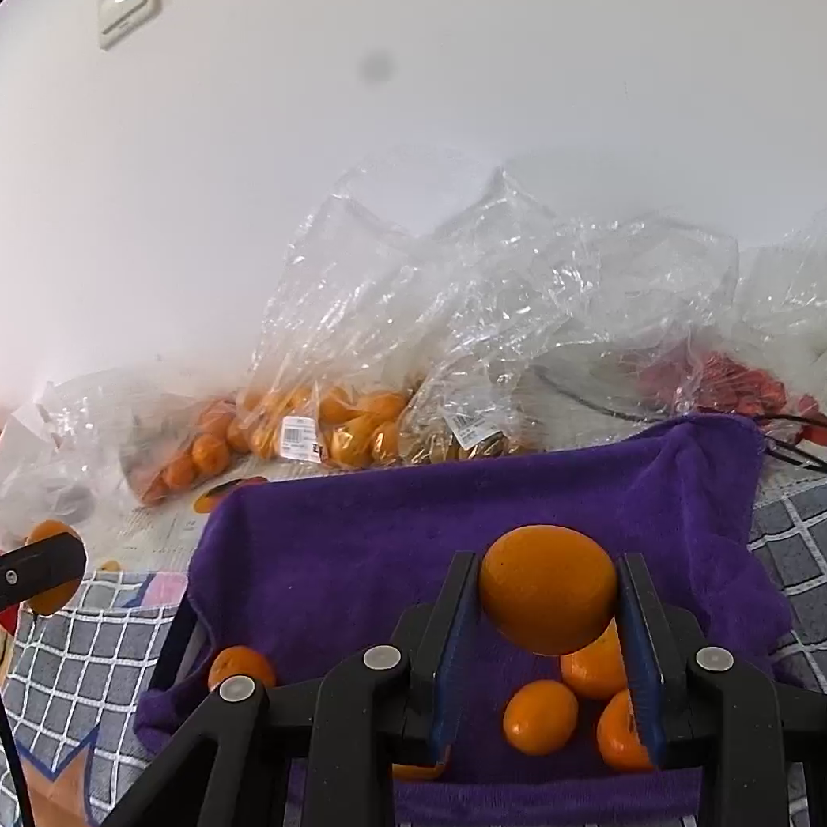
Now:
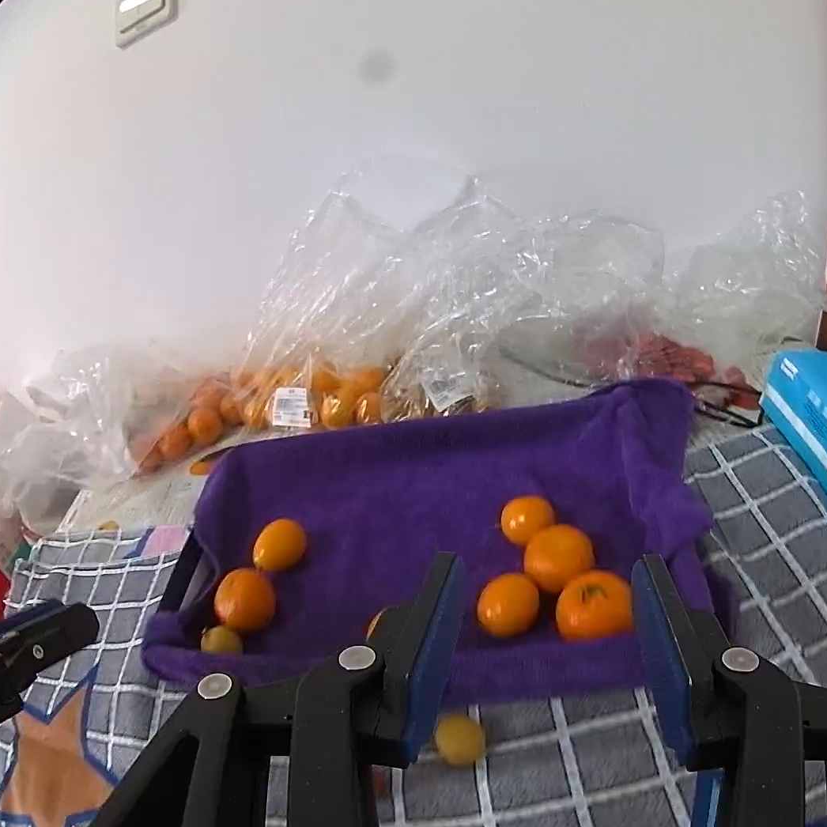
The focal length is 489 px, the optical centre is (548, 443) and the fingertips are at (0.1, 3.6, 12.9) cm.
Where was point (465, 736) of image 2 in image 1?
out of view
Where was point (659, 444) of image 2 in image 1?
[723, 493]
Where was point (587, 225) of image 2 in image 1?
[640, 230]
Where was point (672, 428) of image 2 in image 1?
[739, 474]
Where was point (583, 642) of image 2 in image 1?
[629, 775]
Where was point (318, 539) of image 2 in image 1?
[326, 602]
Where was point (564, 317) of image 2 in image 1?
[613, 343]
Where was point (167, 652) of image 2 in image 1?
[158, 736]
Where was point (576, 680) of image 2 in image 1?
[616, 810]
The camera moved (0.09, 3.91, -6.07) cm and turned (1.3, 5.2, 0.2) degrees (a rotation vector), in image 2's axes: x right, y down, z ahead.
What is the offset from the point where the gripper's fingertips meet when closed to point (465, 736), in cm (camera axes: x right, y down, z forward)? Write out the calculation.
Same point in image 1: out of view, so can't triangulate
Depth ≈ 19.2 cm
Right of the camera ≈ -3.8 cm
Down from the camera ≈ 13.4 cm
Offset = (right, down, depth) - fingertips = (-3.8, 13.4, 19.2) - (0.1, 3.6, 12.9) = (-3.9, 9.8, 6.3) cm
Between the fingers? no
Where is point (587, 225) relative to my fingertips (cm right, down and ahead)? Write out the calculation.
Same point in image 1: (640, 230)
Lens distortion: too large to triangulate
Depth ≈ 27.9 cm
Right of the camera ≈ 2.4 cm
Down from the camera ≈ -13.4 cm
Offset = (right, down, depth) - fingertips = (2.4, -13.4, 27.9) - (0.1, 3.6, 12.9) = (2.3, -17.0, 15.0) cm
Between the fingers? no
